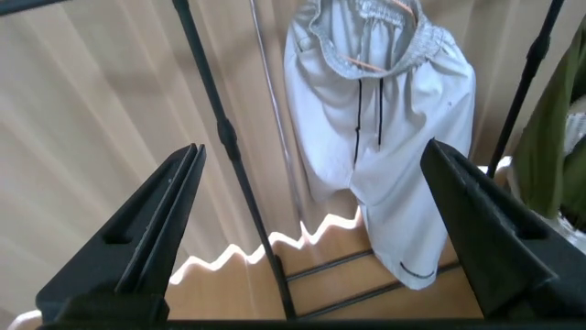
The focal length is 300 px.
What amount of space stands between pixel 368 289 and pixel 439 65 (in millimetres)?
979

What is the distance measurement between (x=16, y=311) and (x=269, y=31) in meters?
1.62

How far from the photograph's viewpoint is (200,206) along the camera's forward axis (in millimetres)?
1158

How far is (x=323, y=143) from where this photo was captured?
769mm

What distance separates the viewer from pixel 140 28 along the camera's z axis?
0.72 m

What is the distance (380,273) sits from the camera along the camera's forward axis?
4.022ft

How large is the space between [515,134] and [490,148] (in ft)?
0.33

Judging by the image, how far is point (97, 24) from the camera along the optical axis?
2.277 feet

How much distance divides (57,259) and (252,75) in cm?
109.7

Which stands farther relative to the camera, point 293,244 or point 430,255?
point 293,244

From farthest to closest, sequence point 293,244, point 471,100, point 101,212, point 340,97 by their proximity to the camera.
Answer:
point 293,244 → point 101,212 → point 340,97 → point 471,100

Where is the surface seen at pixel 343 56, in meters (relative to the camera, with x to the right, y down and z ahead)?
(0.108, -0.219, 0.586)

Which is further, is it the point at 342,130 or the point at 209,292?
the point at 209,292

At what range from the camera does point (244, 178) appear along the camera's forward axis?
82.1 centimetres

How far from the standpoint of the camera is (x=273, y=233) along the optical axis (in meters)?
1.34

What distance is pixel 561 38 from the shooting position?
92.5 cm

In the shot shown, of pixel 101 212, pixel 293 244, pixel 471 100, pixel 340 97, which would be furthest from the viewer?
pixel 293 244

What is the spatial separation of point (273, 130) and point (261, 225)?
1.029ft

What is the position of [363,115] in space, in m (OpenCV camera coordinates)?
(0.162, -0.112, 0.644)

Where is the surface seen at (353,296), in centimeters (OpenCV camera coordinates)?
(25.8, 51.4, 118.5)

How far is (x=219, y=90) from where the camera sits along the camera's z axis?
0.86 m

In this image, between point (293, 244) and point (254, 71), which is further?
point (293, 244)

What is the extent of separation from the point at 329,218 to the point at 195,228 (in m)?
0.59
